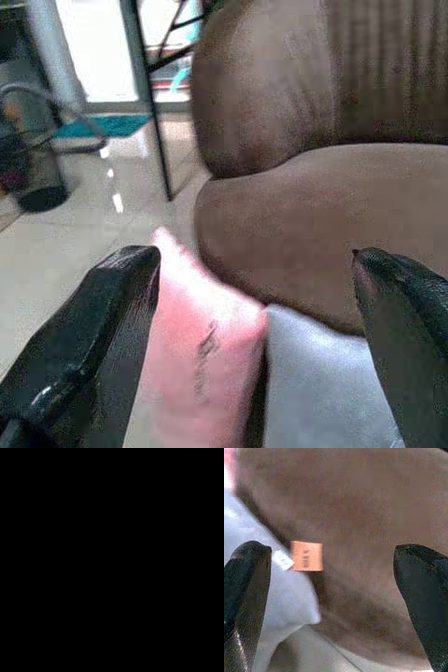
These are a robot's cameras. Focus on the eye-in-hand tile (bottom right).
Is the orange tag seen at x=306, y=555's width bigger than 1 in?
yes
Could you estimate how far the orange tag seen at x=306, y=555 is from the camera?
13.6 in
